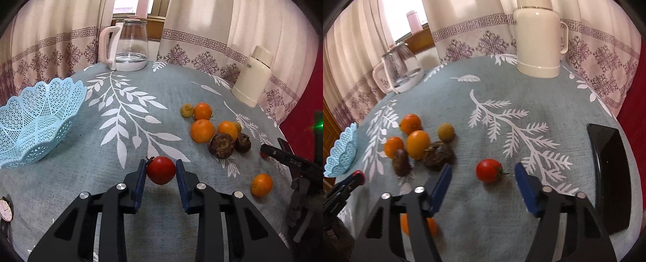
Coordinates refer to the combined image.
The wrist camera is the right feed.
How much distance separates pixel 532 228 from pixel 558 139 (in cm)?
11.6

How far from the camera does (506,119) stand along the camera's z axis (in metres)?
0.184

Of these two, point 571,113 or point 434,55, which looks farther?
point 434,55

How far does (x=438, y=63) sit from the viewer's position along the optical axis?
21.38 inches

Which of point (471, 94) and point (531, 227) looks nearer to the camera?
point (531, 227)

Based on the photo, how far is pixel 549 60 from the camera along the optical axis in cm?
23.0

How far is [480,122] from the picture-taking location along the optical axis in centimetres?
19.1

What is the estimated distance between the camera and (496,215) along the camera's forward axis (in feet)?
0.344

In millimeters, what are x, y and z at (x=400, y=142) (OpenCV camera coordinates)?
(-139, 17, 173)

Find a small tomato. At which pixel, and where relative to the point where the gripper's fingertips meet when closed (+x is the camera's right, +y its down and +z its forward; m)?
(488, 171), offset (0.004, 0.001, -0.012)

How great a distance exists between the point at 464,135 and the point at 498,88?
5.17 inches

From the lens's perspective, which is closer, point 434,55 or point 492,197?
point 492,197

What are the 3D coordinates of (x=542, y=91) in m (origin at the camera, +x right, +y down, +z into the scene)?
(0.117, -0.081, 0.218)

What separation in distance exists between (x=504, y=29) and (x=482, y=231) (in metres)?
0.575

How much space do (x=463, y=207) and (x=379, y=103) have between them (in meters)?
0.548

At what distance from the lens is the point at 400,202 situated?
0.198ft

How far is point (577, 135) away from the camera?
142 millimetres

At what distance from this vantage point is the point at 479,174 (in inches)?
4.78
